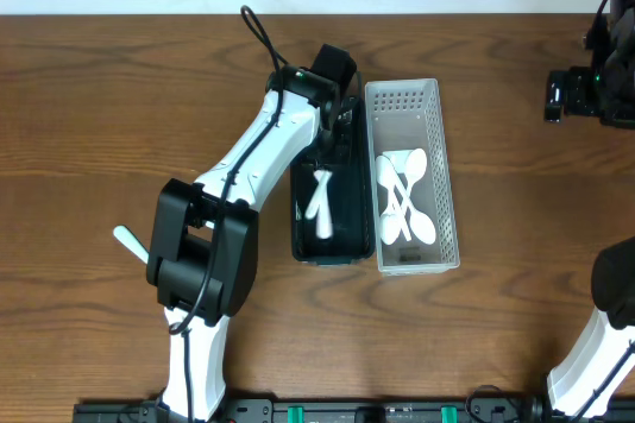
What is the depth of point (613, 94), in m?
0.634
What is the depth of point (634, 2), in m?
0.576
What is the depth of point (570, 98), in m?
0.690
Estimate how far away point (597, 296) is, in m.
0.546
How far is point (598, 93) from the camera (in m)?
0.656
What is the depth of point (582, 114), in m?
0.685
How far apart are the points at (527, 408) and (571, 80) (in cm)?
43.5
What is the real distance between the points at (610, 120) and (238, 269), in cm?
50.2
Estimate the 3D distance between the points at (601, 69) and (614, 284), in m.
0.279
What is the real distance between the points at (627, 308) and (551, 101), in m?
0.308
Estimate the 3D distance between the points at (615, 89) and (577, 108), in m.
0.066
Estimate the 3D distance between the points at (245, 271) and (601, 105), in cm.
47.5
